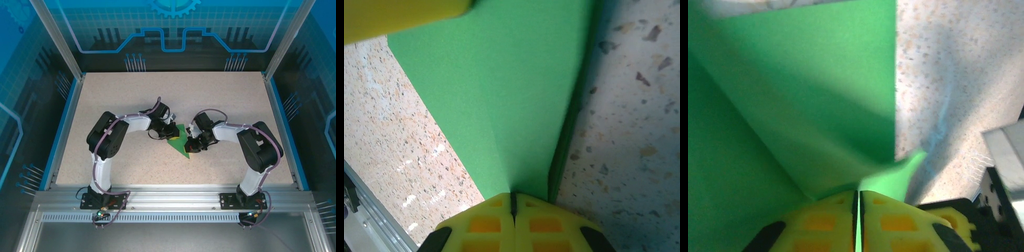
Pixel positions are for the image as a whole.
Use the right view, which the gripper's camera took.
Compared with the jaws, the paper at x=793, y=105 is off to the left.
